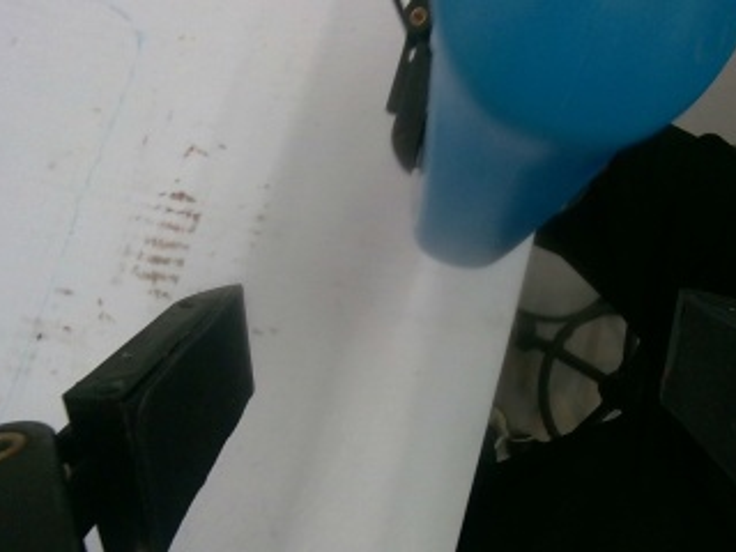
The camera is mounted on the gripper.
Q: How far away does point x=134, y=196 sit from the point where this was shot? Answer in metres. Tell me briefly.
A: The distance between the lens and point x=134, y=196 is 0.346 metres.
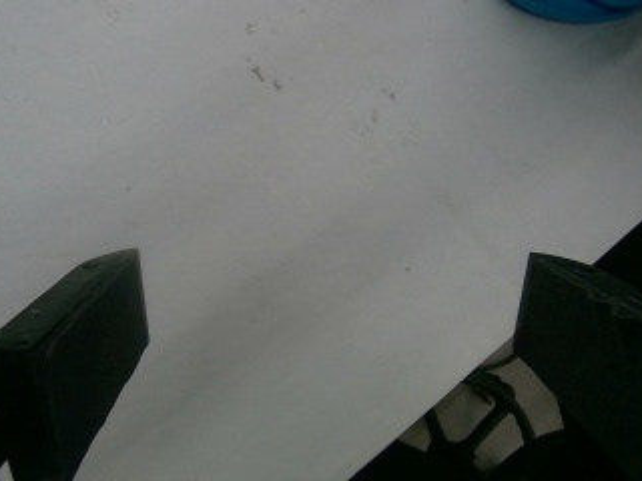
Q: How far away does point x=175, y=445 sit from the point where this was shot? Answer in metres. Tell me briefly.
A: The distance between the lens and point x=175, y=445 is 0.167 metres.
